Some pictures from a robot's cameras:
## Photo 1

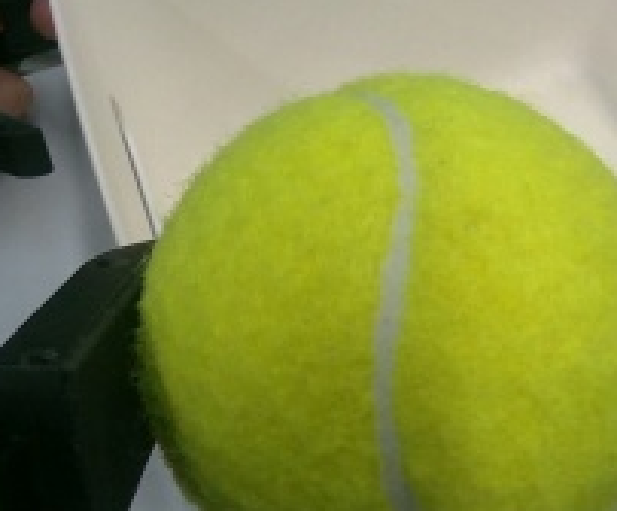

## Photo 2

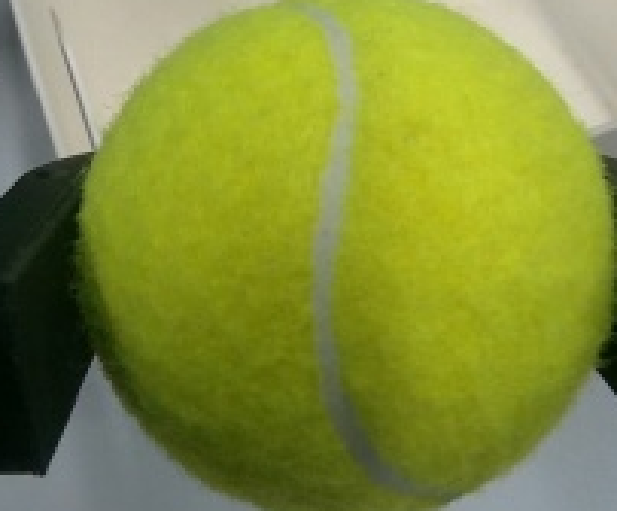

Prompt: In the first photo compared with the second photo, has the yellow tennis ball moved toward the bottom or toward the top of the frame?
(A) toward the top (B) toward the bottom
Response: B

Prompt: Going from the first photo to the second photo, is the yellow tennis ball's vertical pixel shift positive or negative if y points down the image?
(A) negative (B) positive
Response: A

